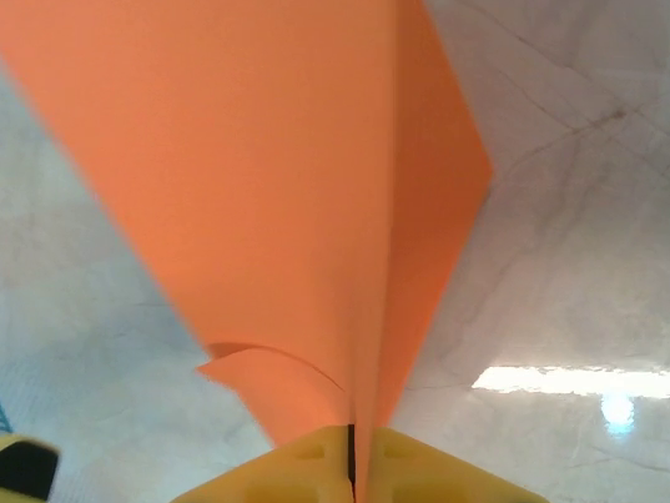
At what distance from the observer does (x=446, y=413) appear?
16.2 cm

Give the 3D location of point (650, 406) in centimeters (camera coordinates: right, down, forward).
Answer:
(8.1, 3.9, 12.0)

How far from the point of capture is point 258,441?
0.783ft

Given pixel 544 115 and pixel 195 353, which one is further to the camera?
pixel 195 353

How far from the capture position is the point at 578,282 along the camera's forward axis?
12.3cm

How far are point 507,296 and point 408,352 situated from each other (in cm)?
4.3

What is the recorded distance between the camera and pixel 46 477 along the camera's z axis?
17.1cm

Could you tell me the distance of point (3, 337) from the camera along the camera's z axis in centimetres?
46.2

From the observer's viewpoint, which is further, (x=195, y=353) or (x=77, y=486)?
(x=77, y=486)

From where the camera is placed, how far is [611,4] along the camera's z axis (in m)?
0.103

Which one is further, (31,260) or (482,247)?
(31,260)

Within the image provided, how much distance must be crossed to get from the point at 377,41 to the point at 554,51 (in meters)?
0.048

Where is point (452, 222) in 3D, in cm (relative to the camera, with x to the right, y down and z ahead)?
(3.4, -0.8, 14.0)

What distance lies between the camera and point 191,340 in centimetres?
24.9

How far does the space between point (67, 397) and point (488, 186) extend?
15.56 inches

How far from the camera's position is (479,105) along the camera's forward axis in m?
0.126

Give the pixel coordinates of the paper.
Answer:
[267, 155]

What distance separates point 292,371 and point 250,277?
4.2cm
